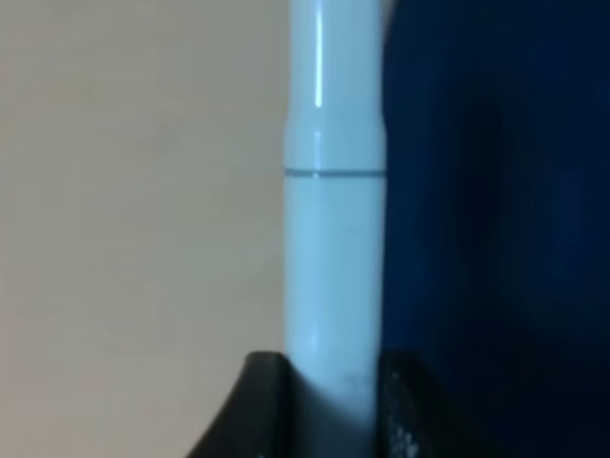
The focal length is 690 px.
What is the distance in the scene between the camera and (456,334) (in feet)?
0.735

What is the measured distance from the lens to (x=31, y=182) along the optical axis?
225mm

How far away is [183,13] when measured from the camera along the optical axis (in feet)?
0.724

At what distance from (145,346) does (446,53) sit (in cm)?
13.7

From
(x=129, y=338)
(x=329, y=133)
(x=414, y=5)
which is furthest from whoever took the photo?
(x=129, y=338)

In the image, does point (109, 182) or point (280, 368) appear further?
point (109, 182)

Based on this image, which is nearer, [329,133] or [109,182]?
[329,133]

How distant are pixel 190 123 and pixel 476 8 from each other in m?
0.096

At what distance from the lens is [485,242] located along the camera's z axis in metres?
0.220

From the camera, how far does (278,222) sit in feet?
0.759

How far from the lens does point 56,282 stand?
9.05 inches

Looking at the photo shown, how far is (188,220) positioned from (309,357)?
127mm

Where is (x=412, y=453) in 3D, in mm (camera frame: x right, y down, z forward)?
(15, 31, 96)

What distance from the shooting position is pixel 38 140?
0.223 m

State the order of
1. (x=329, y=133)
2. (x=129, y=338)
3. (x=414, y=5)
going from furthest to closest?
(x=129, y=338) > (x=414, y=5) > (x=329, y=133)

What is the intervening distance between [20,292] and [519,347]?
0.165 meters

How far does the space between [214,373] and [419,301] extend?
0.126 m

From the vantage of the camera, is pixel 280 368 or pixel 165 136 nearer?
pixel 280 368

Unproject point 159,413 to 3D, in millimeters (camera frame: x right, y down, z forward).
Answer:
(-50, 64, 238)

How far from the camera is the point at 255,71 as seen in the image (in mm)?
224

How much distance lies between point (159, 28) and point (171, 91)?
0.065 feet

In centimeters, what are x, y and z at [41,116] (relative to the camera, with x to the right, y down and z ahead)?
(-8.4, -3.6, 22.2)

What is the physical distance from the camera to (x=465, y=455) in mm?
89
